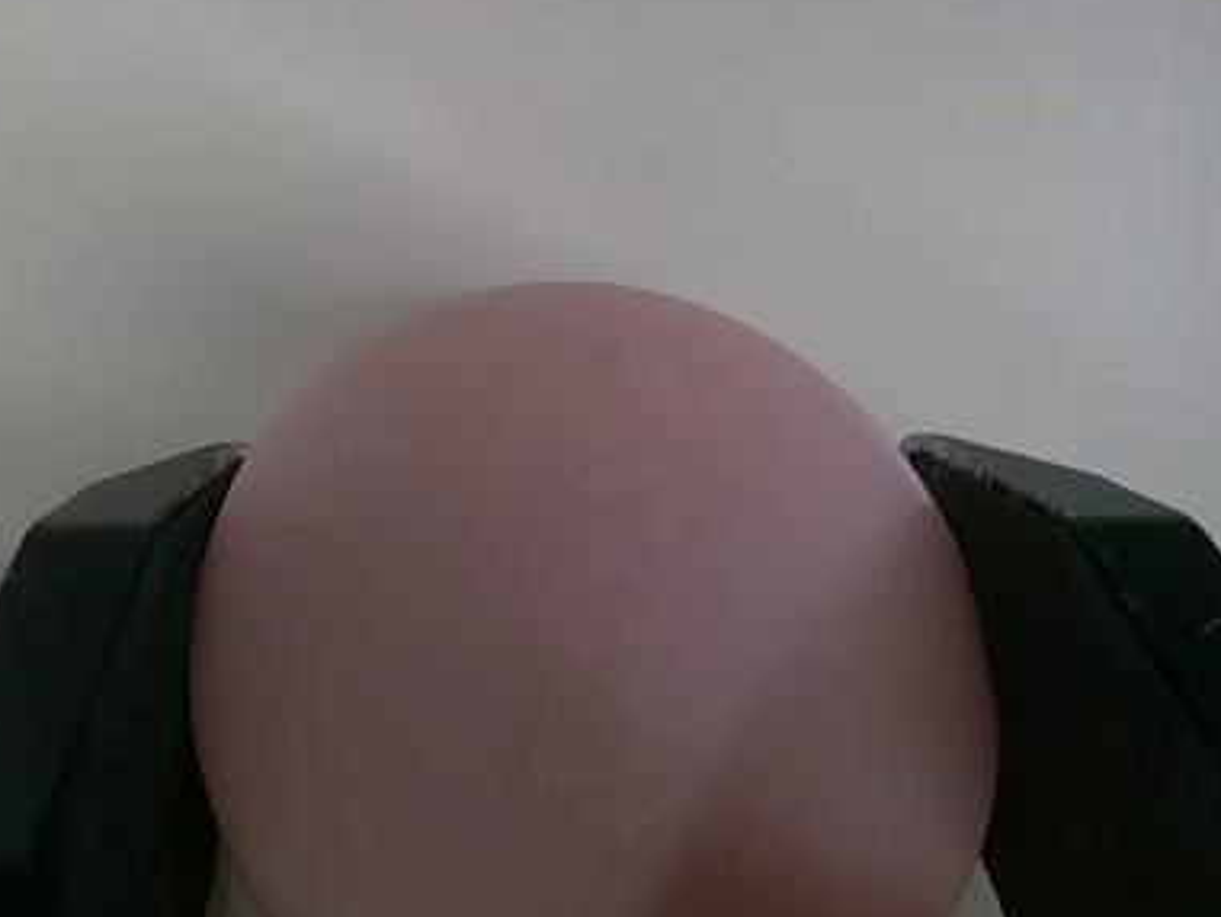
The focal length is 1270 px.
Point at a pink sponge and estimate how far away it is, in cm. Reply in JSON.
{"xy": [600, 723], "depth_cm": 7.0}
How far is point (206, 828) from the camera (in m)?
0.08
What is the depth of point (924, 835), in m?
0.07
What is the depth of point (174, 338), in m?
0.11
